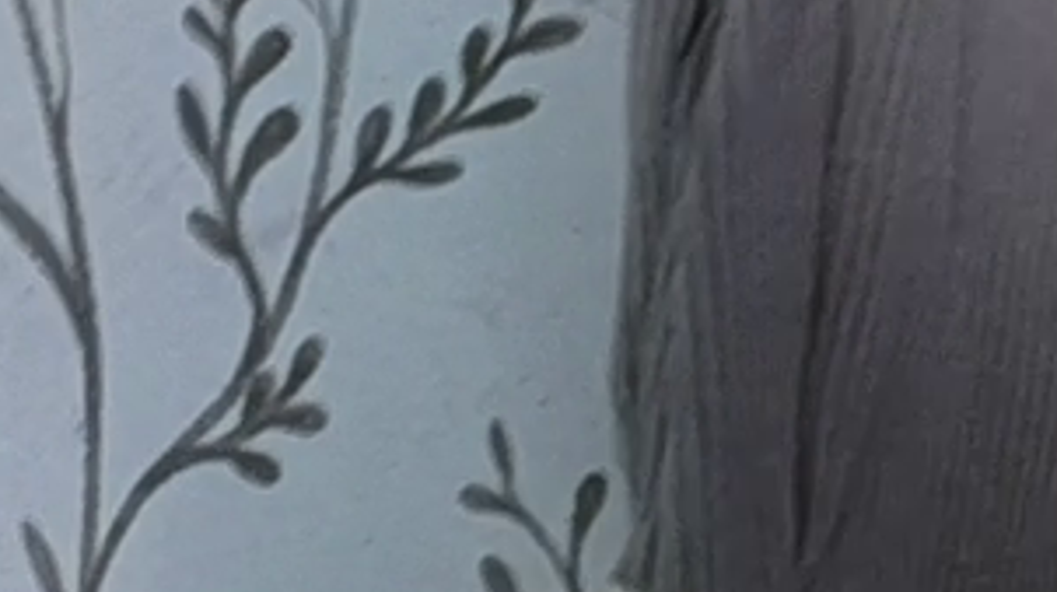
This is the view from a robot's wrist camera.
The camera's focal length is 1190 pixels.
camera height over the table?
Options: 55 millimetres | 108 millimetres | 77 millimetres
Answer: 108 millimetres
